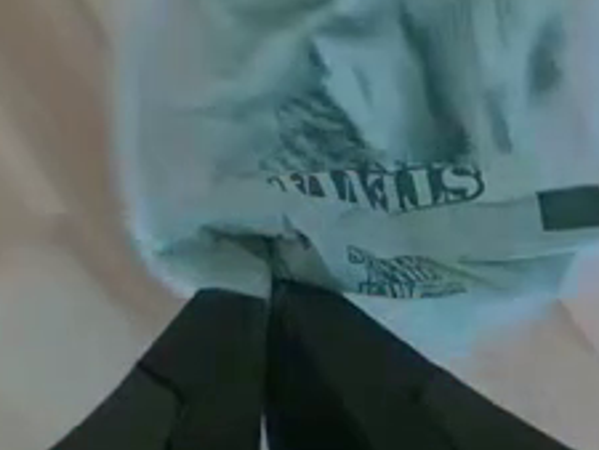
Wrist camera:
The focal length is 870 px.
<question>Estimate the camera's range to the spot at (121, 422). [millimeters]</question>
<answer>65 mm</answer>
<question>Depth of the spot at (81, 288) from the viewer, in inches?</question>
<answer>8.7 in</answer>
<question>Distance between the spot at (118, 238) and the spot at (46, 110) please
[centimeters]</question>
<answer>3.7 cm</answer>
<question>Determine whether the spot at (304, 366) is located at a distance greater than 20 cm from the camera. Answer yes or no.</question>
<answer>no</answer>
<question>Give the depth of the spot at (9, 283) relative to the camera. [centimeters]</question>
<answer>22.2 cm</answer>
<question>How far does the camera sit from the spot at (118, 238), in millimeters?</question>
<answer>219 mm</answer>
